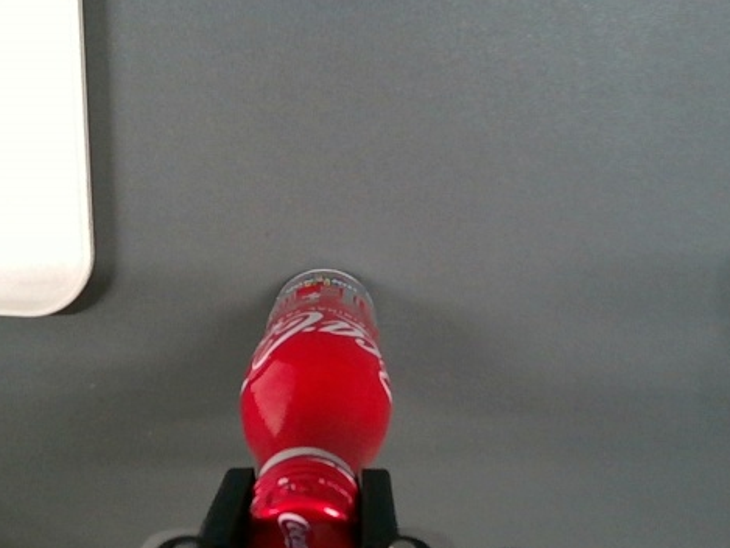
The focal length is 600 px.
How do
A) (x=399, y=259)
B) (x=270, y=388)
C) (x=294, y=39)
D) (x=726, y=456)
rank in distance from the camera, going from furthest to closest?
(x=726, y=456) > (x=399, y=259) > (x=294, y=39) > (x=270, y=388)

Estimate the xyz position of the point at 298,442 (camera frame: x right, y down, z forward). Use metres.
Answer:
(-0.017, 0.044, 0.153)

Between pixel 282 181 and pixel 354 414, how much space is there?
14.7cm

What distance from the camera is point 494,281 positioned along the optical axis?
11.90 inches

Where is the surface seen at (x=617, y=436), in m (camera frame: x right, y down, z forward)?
(0.135, 0.088, 0.325)

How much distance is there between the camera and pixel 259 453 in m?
0.164

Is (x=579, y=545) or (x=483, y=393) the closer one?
(x=483, y=393)

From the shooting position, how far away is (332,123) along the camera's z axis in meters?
0.282

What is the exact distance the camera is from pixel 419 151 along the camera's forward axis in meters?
0.287

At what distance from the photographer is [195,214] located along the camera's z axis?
28.7 centimetres

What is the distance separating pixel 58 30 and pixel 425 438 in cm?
26.5

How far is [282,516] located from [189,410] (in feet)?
0.658

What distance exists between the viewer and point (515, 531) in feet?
1.096

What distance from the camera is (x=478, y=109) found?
0.933ft

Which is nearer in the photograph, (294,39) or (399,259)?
(294,39)

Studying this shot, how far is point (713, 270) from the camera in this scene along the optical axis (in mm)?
308

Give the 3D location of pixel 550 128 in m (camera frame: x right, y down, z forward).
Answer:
(0.087, -0.068, 0.288)

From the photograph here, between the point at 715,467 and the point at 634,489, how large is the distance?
4.5 centimetres

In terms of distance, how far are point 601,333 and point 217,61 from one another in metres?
0.231

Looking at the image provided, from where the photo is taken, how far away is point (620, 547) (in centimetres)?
34.0

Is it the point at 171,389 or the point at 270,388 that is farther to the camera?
the point at 171,389

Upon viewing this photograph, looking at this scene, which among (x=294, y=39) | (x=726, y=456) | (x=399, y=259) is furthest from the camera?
(x=726, y=456)

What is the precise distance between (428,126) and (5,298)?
8.80 inches
